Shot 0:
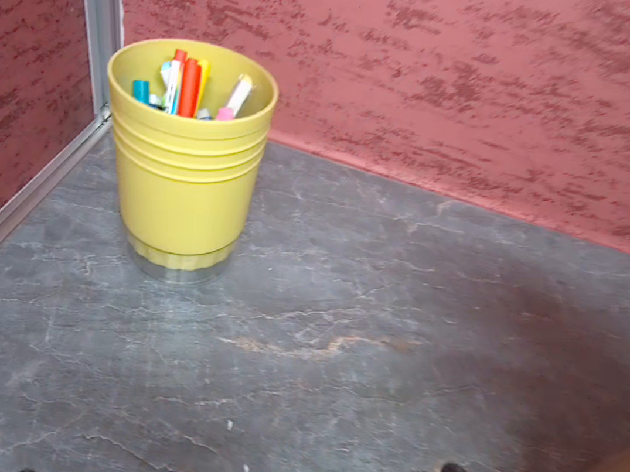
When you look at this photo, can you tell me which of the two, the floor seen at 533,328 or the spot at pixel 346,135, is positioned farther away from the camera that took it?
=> The spot at pixel 346,135
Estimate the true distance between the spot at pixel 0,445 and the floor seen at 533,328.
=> 46.9 cm
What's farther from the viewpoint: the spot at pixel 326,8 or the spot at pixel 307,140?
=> The spot at pixel 307,140
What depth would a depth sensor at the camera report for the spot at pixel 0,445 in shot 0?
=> 20.6 cm
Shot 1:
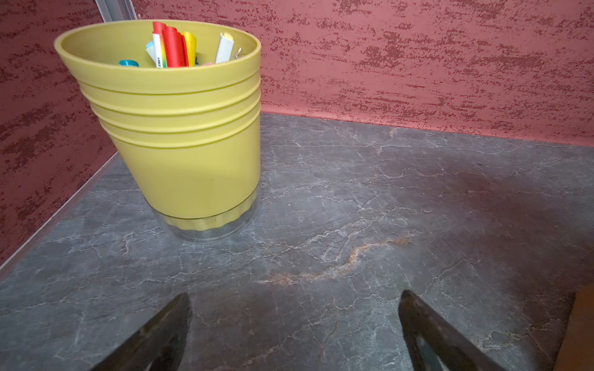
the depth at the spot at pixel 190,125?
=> 12.3 cm
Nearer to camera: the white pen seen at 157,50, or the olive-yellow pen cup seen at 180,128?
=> The olive-yellow pen cup
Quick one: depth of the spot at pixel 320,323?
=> 17.3 cm
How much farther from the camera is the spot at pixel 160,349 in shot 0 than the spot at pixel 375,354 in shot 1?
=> 12.6 cm
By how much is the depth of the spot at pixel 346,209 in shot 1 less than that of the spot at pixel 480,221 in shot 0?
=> 29.2 cm
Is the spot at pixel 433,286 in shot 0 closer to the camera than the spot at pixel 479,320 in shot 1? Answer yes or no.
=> No
